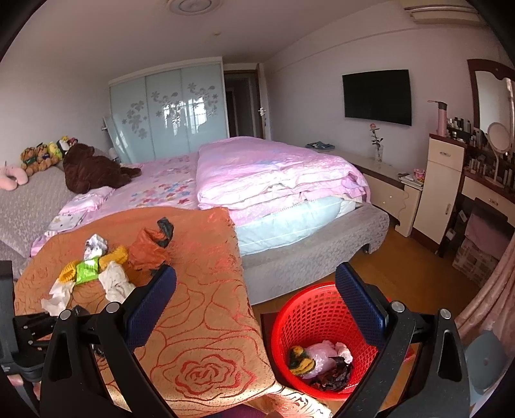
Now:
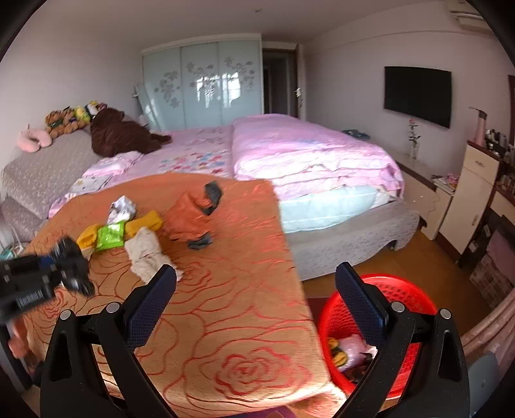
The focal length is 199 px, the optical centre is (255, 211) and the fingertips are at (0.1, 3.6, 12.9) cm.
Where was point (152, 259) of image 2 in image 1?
[120, 287]
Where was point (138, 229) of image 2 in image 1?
[108, 263]
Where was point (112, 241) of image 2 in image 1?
[89, 275]
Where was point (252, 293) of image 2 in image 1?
[203, 310]
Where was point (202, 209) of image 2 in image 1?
[159, 242]
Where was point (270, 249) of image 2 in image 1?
[219, 271]
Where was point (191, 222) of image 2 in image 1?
[150, 253]
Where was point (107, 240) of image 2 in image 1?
[85, 275]
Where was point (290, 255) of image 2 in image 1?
[237, 275]
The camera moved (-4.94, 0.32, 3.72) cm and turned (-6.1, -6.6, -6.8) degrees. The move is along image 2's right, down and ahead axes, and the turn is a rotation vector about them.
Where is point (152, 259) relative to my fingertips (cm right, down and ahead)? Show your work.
Same point in image 1: (120, 287)
Lens distortion: too large to triangulate
Estimated depth ≈ 21.2 cm
Right of the camera ≈ -12.5 cm
Down from the camera ≈ 5.7 cm
Offset = (right, down, depth) − fingertips = (-12.5, 5.7, 21.2) − (0.1, 3.6, 12.9) = (-12.6, 2.1, 8.3) cm
If I closed now, would that point be between the fingertips? no
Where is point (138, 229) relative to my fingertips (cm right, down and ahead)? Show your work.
Same point in image 1: (108, 263)
Lens distortion: too large to triangulate
Estimated depth ≈ 27.2 cm
Right of the camera ≈ -18.3 cm
Down from the camera ≈ 2.7 cm
Offset = (right, down, depth) − fingertips = (-18.3, 2.7, 27.2) − (0.1, 3.6, 12.9) = (-18.4, -0.9, 14.3) cm
If I closed now, would that point be between the fingertips? no
